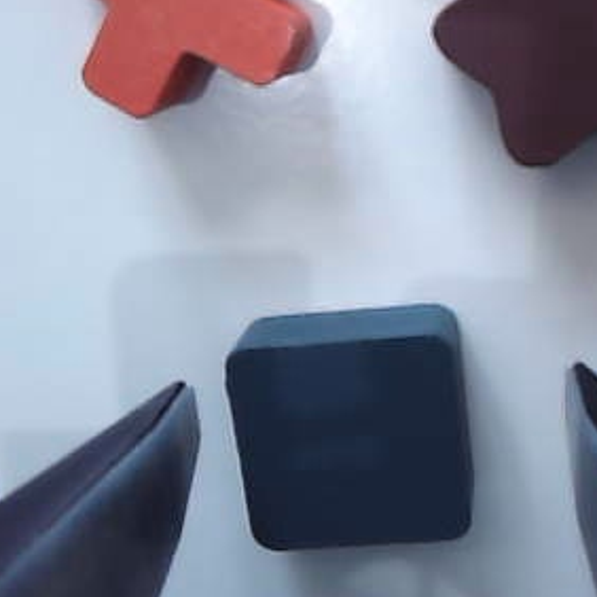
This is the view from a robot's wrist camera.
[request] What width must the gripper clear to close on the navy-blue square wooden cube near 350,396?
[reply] roughly 1.3 in
